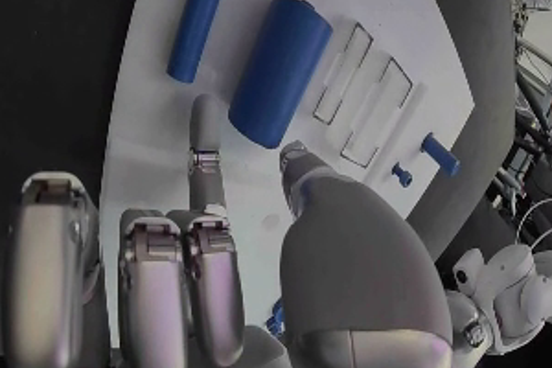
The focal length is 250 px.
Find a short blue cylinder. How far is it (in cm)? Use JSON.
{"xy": [289, 46], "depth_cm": 10.4}
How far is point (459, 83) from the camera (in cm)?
21.1
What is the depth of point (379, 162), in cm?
21.7
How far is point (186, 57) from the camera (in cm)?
10.6
